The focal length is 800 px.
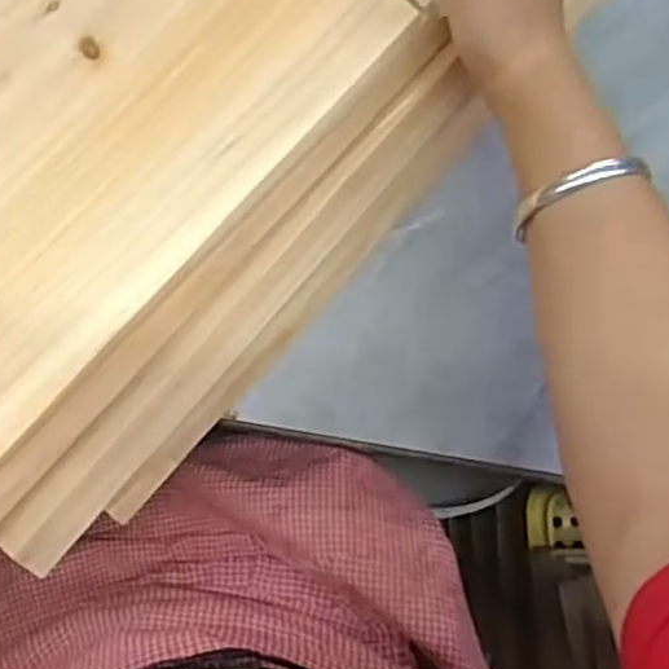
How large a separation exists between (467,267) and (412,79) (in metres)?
0.112

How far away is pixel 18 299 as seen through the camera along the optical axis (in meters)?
0.376

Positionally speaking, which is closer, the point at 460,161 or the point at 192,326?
the point at 192,326

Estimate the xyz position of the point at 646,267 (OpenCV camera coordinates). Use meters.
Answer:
(0.121, -0.026, 0.351)

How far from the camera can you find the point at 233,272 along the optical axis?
42.1 cm

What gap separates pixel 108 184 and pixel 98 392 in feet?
0.349

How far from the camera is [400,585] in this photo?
0.472 meters

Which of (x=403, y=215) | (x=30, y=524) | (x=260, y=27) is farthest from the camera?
(x=403, y=215)

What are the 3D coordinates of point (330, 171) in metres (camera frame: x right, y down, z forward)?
(-0.006, -0.087, 0.444)

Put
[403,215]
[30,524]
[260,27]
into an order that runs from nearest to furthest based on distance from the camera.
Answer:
1. [30,524]
2. [260,27]
3. [403,215]

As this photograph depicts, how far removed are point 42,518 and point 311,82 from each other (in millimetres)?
269

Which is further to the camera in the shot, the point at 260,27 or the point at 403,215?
the point at 403,215

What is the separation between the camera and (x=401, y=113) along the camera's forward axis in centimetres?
46.7

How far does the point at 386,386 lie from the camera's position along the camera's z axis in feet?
1.551

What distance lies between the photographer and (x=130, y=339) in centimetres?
38.9

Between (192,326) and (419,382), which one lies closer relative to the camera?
(192,326)

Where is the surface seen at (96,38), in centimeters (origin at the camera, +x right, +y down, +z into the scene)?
(-12.7, -15.5, 41.4)

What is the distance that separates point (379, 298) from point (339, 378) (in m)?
0.054

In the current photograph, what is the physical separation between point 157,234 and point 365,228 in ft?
0.435

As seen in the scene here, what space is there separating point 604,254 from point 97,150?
0.243m

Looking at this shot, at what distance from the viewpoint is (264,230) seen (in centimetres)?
42.7

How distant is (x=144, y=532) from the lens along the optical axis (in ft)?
1.806

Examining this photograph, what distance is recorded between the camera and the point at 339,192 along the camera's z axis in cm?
45.5
